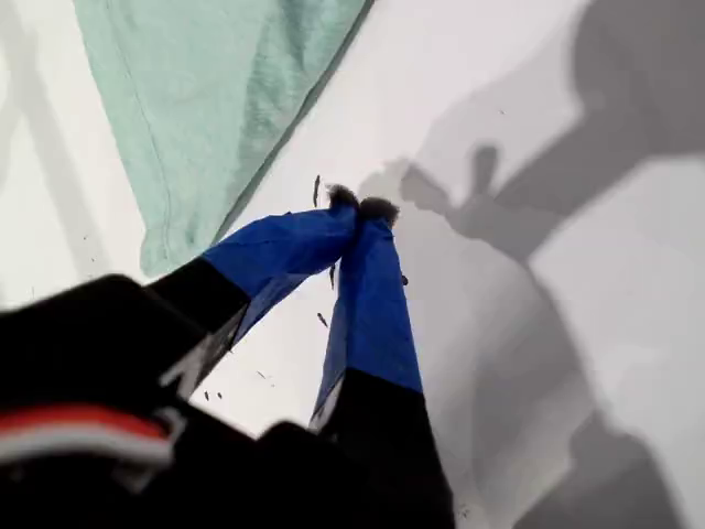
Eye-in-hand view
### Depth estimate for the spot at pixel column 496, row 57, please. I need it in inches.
6.0 in

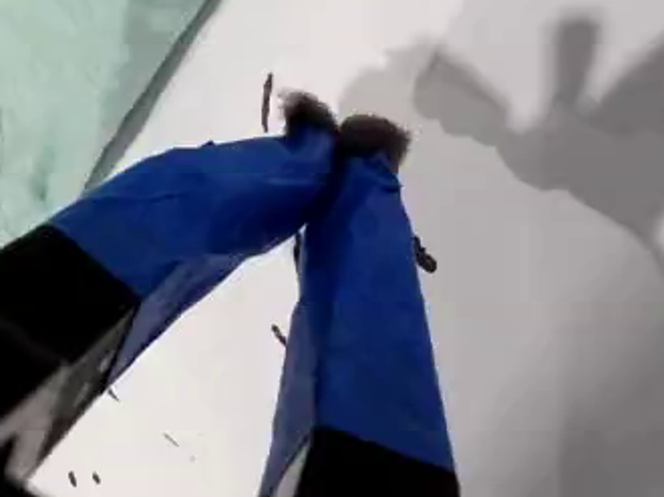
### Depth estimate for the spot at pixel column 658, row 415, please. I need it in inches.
6.4 in

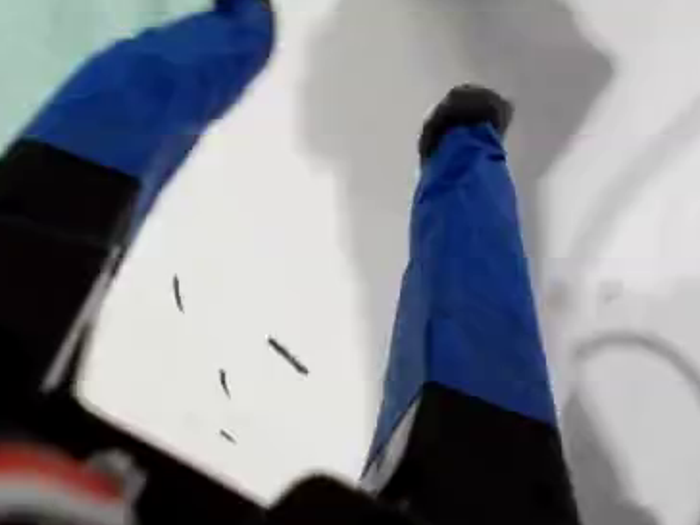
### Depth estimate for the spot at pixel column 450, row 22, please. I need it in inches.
9.9 in

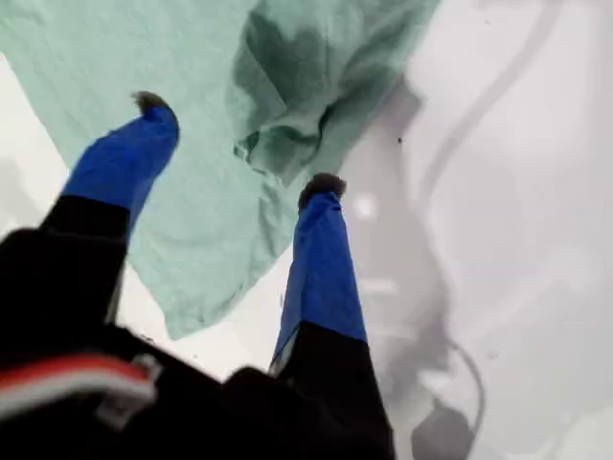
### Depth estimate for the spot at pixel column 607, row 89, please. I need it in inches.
6.8 in

